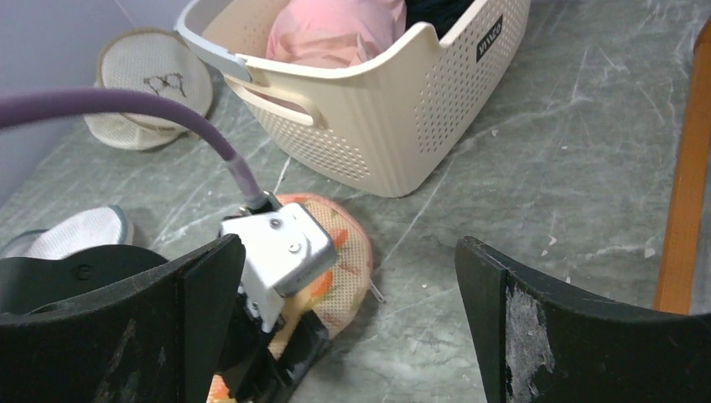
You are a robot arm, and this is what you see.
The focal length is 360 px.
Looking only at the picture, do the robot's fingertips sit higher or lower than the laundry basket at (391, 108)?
lower
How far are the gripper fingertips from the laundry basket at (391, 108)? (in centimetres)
16.9 cm
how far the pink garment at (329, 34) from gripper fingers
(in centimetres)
32.9 cm
